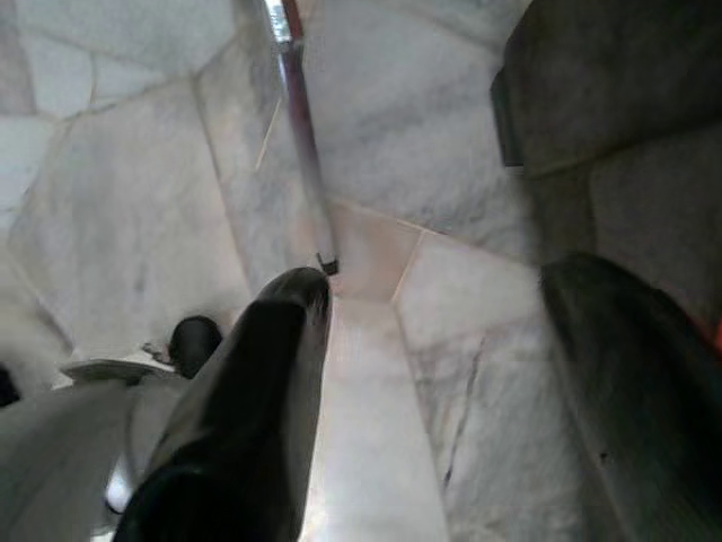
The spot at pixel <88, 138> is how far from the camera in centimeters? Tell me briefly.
Around 60.4 cm.
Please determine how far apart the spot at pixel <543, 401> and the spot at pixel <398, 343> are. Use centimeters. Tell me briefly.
About 25.4 cm.
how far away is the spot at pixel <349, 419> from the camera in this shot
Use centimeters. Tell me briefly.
66.9 cm.
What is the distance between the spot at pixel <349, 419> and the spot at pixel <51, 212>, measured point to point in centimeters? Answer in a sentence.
It's about 49.5 cm.
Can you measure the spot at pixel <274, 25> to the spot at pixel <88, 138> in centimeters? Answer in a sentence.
It's about 42.4 cm.
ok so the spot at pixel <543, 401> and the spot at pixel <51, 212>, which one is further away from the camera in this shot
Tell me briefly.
Looks like the spot at pixel <543, 401>.
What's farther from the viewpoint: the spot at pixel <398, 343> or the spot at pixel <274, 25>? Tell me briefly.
Farther: the spot at pixel <398, 343>
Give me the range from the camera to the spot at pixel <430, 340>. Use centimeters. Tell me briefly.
Estimated at 68.5 cm.
